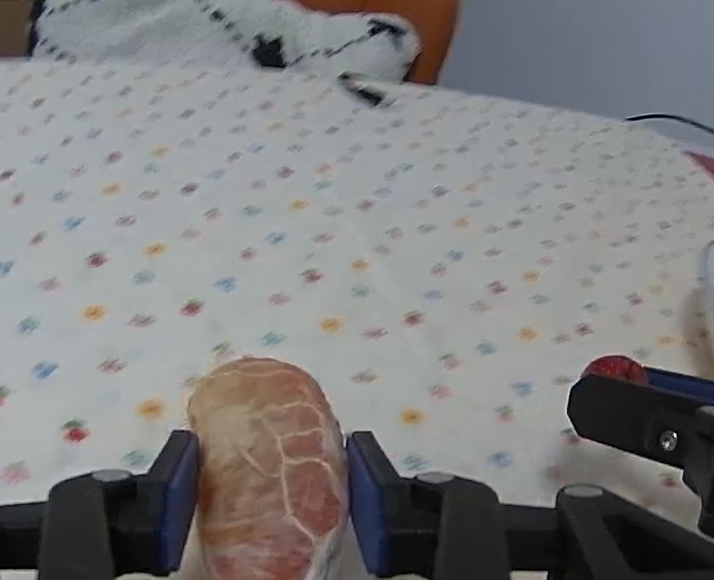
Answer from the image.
Is pixel (411, 183) more than 500 mm from where the picture was taken? Format: JSON
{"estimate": false}
Along the viewing direction, how far away is pixel (278, 255) in mm? Format: JSON
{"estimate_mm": 287}
Which sits in front relative to the camera, pixel (305, 92) or pixel (184, 298)? Format: JSON
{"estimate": "pixel (184, 298)"}
I'm wondering how far pixel (184, 298) is from pixel (305, 92). Report lengths in mm. Format: JSON
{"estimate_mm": 238}
Who is nearer to the camera, pixel (472, 339) or pixel (689, 244)? Format: JSON
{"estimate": "pixel (472, 339)"}
Depth to pixel (132, 202), please. Report lengths in mm. Format: JSON
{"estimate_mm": 291}
